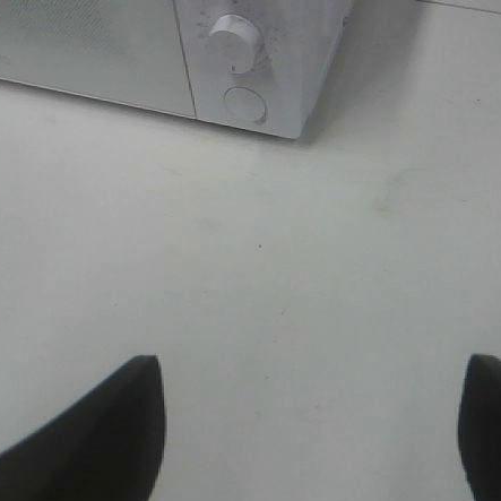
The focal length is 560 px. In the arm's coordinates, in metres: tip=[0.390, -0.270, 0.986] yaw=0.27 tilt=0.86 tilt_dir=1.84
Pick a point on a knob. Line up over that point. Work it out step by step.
Knob: at (235, 34)
Spot straight below the gripper: (295, 498)
Error right in the picture ≈ -0.044 m
Error up in the picture ≈ 0.280 m
Picture right, in the arm's axes = (cos(yaw), sin(yaw)) = (cos(0.27), sin(0.27)) = (0.964, 0.267)
Picture up, in the arm's axes = (-sin(yaw), cos(yaw)) = (-0.267, 0.964)
Move = error right · picture right + error up · picture up = -0.044 · (0.964, 0.267) + 0.280 · (-0.267, 0.964) = (-0.117, 0.258) m
Goal = tip + move = (0.390, -0.270) + (-0.117, 0.258) = (0.273, -0.012) m
Distance to move = √((-0.117)² + 0.258²) = 0.283 m
Lined up before moving (within 0.02 m)? 0.283 ≥ 0.02, so no
